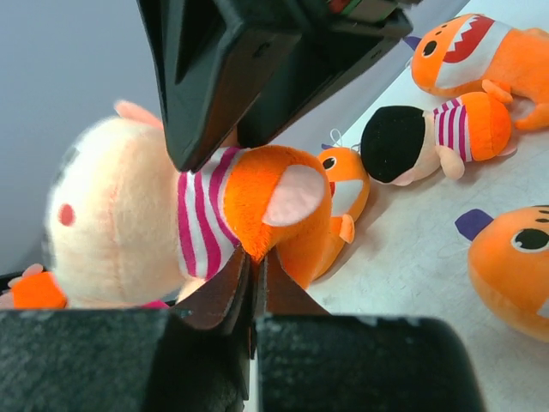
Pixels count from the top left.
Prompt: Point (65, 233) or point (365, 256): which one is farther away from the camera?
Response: point (365, 256)

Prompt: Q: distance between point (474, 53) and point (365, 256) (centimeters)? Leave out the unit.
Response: 28.8

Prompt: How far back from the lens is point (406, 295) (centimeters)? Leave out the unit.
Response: 39.4

